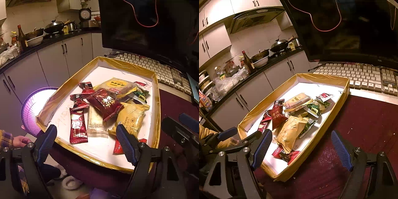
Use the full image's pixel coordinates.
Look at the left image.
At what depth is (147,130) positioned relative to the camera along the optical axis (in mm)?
179

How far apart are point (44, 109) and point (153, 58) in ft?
1.666

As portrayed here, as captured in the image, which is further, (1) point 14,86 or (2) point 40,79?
(2) point 40,79

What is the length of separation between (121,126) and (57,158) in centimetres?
13.9

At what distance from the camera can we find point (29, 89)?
731 millimetres

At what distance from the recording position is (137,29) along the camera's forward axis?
1.038 ft

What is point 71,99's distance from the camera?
0.755ft

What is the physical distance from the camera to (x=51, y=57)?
873 millimetres

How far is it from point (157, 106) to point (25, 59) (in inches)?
37.53

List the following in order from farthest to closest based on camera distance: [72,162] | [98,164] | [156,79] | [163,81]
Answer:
[163,81] > [156,79] > [72,162] > [98,164]

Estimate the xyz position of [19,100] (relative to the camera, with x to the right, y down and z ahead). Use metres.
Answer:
(-0.738, 0.003, 0.652)

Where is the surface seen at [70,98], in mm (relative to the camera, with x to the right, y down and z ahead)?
(-73, -4, 234)

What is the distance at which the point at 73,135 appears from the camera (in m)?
0.170

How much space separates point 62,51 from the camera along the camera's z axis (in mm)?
994

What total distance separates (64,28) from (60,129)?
1738 mm

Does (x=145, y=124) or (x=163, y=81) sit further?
(x=163, y=81)

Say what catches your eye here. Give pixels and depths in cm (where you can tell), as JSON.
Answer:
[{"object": "shallow gold-edged tray", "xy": [157, 107], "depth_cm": 19.2}, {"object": "long dark-red candy wrapper", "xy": [78, 125], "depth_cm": 18.3}, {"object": "pale clear-wrapped biscuit", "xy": [95, 122]}, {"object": "yellow cracker bag", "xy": [130, 119], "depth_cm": 16.3}]

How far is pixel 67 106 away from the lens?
216 mm
